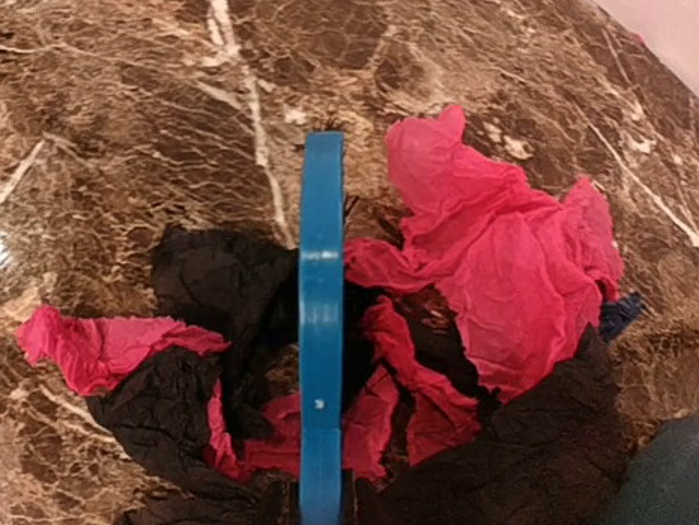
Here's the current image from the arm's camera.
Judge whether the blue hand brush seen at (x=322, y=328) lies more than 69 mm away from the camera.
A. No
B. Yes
B.

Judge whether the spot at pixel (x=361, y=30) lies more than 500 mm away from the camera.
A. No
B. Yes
A.

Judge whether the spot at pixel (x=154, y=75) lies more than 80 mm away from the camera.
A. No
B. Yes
B.

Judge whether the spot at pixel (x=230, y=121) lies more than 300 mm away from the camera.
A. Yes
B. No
B.

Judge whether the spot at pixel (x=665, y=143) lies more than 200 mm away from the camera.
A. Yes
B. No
A.

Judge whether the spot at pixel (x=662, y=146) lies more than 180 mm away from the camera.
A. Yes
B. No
A.

